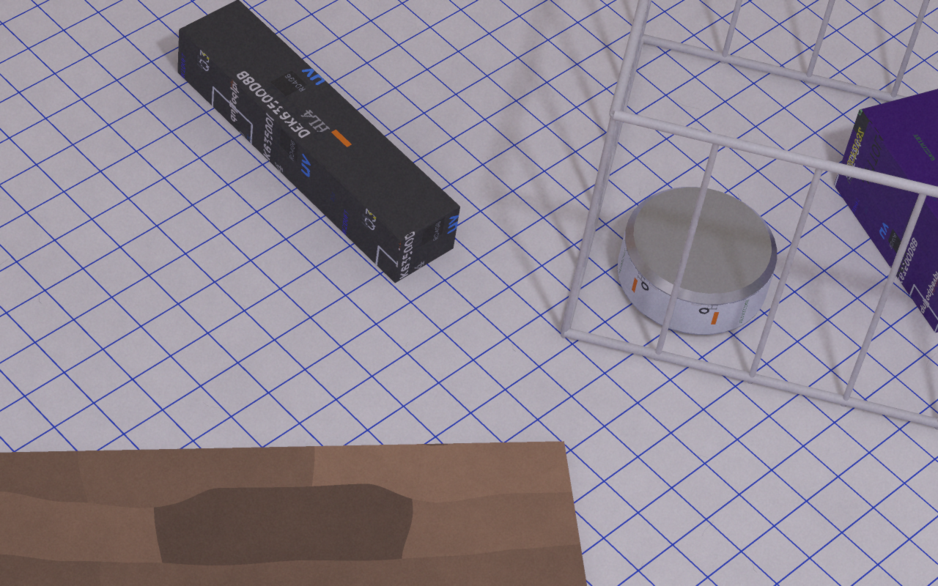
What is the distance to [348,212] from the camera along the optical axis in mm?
1386

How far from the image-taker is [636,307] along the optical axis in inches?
54.60

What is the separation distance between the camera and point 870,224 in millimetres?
1441

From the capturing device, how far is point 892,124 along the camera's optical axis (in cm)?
141.3

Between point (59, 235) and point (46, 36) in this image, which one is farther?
point (46, 36)

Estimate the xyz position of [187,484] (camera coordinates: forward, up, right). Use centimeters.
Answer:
(128.1, -9.8, -14.3)

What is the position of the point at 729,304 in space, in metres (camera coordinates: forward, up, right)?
(1.363, -0.006, 0.141)

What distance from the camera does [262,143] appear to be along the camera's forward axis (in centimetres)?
142.6

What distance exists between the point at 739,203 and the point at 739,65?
146 millimetres

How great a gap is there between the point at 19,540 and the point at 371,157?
0.297 m

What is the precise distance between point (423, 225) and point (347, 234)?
0.181 ft

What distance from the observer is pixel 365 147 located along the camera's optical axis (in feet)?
4.579

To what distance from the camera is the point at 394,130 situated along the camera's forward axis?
145.7cm

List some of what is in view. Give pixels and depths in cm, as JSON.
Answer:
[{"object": "box", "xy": [318, 141], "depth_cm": 139.5}]

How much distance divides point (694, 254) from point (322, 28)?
0.926 feet

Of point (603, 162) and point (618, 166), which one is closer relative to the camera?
point (603, 162)

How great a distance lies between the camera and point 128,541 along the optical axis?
1255 millimetres

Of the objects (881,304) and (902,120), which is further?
(902,120)
